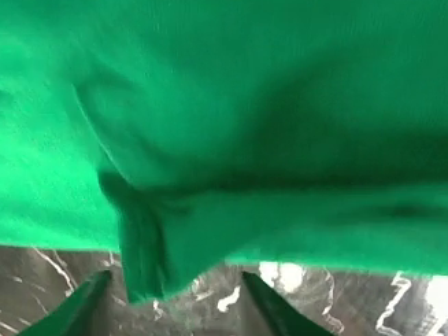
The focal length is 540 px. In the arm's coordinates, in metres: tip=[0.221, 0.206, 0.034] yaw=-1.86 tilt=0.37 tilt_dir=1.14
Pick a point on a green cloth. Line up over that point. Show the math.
Green cloth: pixel (280, 100)
Spot straight below the gripper: (174, 285)
Gap right in the image ~ 0.018 m
Gap up in the image ~ 0.052 m
Image right, in the arm's axes = (cos(yaw), sin(yaw)) = (cos(-1.86), sin(-1.86)) = (-0.285, -0.958)
Image up, in the arm's axes = (-sin(yaw), cos(yaw)) = (0.958, -0.285)
Move = gap right * image right + gap up * image up = 0.018 * (-0.285, -0.958) + 0.052 * (0.958, -0.285) = (0.045, -0.032) m
Goal = tip + move = (0.221, 0.206) + (0.045, -0.032) = (0.266, 0.174) m
Distance to move = sqrt(0.045**2 + (-0.032)**2) = 0.055 m
Lined up to begin with (within 0.02 m)? 0.055 >= 0.02, so no
